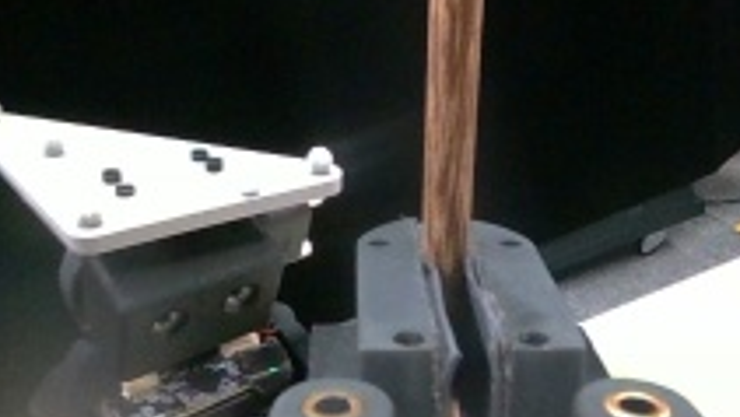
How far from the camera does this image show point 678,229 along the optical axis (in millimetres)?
1720

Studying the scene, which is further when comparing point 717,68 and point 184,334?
point 717,68

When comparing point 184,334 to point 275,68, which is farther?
point 275,68

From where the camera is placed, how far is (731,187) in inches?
65.97

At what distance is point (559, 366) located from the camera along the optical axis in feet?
0.254

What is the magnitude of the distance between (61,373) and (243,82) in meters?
1.042

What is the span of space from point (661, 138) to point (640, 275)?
0.291 m

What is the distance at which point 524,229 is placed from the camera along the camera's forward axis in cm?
153.9

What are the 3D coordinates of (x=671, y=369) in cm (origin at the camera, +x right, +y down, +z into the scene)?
(18.2, 9.8, 45.6)

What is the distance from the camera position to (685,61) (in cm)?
152.9

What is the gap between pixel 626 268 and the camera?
1645 mm

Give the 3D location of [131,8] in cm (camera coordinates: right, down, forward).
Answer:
(-34.0, -28.5, 109.5)

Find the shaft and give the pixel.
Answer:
(454,29)

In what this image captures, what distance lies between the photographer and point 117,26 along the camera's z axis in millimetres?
1097

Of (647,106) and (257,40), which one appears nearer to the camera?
(257,40)

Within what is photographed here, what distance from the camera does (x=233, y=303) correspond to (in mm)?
174

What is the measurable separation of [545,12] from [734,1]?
0.445 meters

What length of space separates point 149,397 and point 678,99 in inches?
61.67
